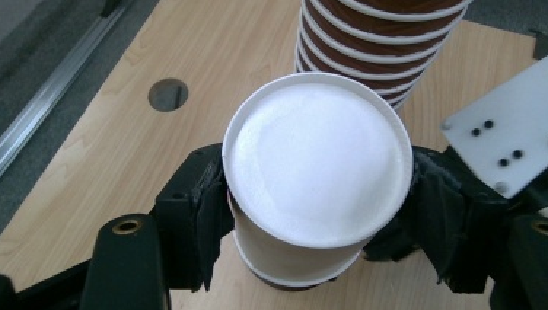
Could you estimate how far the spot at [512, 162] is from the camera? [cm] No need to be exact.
approx. 16 cm
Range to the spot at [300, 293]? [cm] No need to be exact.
approx. 30 cm
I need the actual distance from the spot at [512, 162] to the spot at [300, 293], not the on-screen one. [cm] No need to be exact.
approx. 21 cm
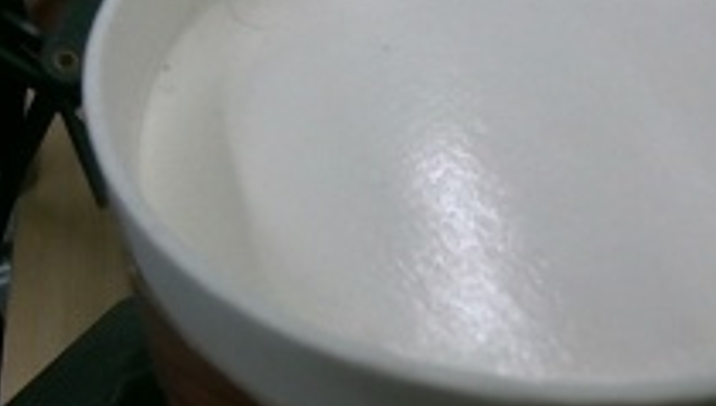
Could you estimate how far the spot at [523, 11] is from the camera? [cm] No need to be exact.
approx. 8 cm
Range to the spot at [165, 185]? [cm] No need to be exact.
approx. 7 cm
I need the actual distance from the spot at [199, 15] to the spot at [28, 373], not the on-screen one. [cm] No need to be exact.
approx. 29 cm
